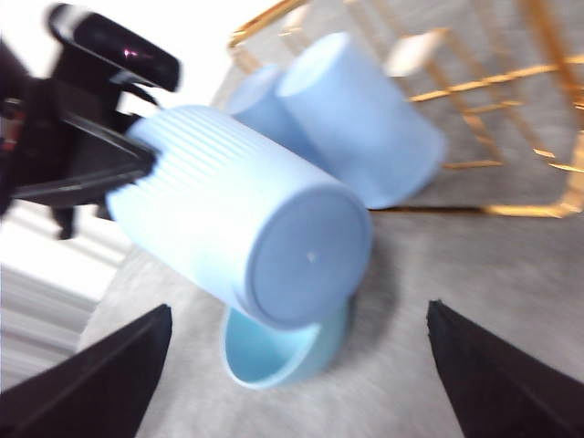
Operator: Sideways move to line up with the light-blue bowl @ (265, 358), please. Use cm. Roughly is fine. Format: JSON Positive means left.
Robot: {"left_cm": 3}
Operator: To get the blue cup @ (254, 105) straight ahead of the gripper, up or down in its camera view? Format: JSON
Robot: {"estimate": "up"}
Operator: Give the lateral move that would center the gripper on the blue cup @ (254, 105). Use cm. Roughly is fine. Format: JSON Count left as positive.
Robot: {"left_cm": 3}
Operator: How much reach is still needed along the approach axis to get level with the blue cup @ (254, 105), in cm? Roughly is fine. Format: JSON
Robot: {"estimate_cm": 22}
Operator: Determine if the end effector, advanced 8 cm along its pointing direction, would still be short of the light-blue bowl @ (265, 358). Format: JSON
Robot: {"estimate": true}
